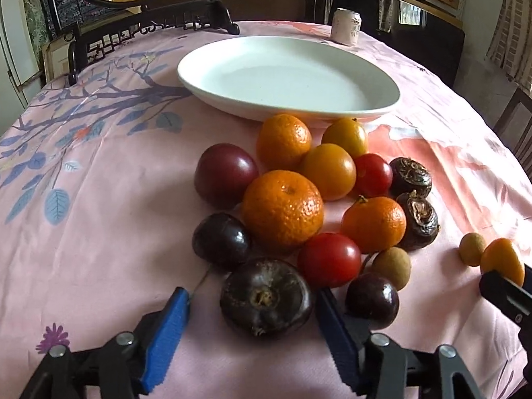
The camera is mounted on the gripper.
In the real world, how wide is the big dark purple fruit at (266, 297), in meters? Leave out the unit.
0.040

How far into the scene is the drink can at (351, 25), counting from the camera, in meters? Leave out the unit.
0.374

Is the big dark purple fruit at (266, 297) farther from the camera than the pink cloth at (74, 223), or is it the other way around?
pink cloth

